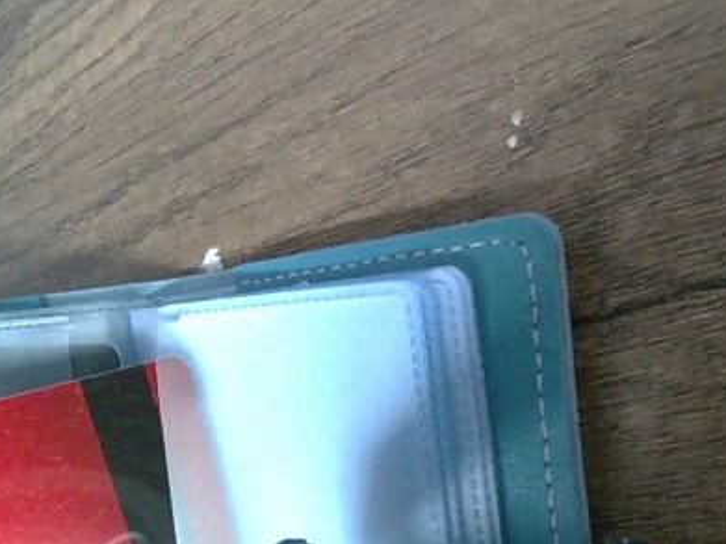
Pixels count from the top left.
Need depth of the spot at pixel (234,303) from the camera.
A. 6.3 centimeters B. 11.7 centimeters C. 21.7 centimeters D. 40.2 centimeters
-> B.
Is it the case that the spot at pixel (557,231) lies farther from the camera than the spot at pixel (244,90)?
A. No B. Yes
-> A.
How far is the spot at pixel (36,147) from me, looking through this camera?
A. 4.6 centimeters B. 8.7 centimeters C. 16.8 centimeters D. 32.2 centimeters
-> C.
Would the spot at pixel (147,49) be farther from the viewpoint than the spot at pixel (140,416)?
A. Yes B. No
-> A.
Could you estimate how far the spot at pixel (155,186) is from the camera?
A. 14.5 centimeters B. 7.7 centimeters
-> A.
